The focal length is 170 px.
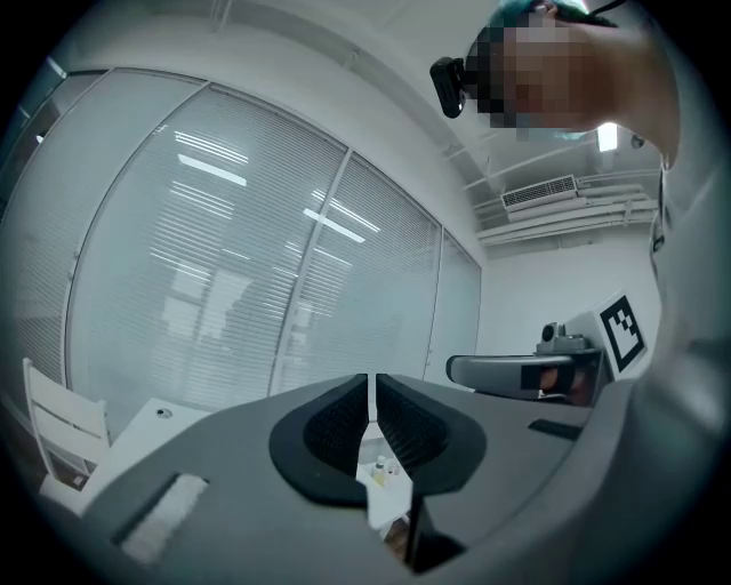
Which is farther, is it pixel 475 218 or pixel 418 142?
pixel 475 218

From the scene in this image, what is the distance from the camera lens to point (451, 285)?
1.572 metres

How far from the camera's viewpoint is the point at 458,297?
165.3 centimetres

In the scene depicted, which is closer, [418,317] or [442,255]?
[418,317]

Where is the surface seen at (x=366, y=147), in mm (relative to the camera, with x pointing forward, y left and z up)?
(1035, 6, 1042)

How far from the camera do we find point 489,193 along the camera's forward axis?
2.004 meters

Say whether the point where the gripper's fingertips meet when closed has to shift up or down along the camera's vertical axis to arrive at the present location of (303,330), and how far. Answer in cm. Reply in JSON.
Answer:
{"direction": "down", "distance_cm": 13.2}

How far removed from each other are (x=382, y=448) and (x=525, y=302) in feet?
7.370

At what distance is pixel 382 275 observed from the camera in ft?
3.509

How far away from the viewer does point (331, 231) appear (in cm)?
88.9

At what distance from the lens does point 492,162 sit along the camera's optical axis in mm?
1510

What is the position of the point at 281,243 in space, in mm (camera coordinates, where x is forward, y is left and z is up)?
(739, 396, 223)

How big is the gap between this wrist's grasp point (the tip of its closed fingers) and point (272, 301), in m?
0.736

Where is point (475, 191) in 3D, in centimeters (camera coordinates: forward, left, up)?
(207.3, -159.5, 147.5)

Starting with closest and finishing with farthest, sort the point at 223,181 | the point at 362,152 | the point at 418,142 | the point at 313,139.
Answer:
the point at 223,181, the point at 313,139, the point at 362,152, the point at 418,142

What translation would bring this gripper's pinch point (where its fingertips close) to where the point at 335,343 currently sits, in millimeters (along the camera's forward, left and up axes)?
(755, 172, -215)

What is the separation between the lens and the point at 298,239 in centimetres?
78.8

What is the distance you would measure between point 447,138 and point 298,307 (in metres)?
2.430

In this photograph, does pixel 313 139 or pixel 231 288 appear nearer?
pixel 231 288

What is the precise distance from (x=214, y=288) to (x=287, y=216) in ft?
1.518

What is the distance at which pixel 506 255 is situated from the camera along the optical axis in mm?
2050

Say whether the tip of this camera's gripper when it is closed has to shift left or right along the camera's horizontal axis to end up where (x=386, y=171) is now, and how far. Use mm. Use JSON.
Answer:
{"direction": "right", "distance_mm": 140}

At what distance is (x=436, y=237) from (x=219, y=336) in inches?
66.21

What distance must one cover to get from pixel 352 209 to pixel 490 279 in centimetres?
216.9

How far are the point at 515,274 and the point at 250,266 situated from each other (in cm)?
278.4

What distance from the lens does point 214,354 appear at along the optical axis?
1.784 ft

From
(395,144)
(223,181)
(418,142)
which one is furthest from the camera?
(418,142)
